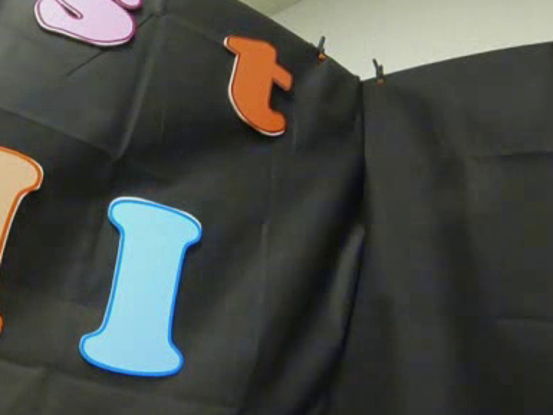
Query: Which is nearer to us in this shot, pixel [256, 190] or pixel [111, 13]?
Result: Pixel [111, 13]
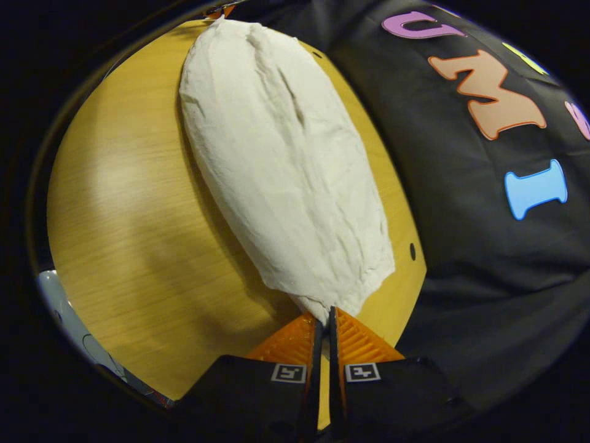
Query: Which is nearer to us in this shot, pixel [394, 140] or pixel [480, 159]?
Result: Pixel [480, 159]
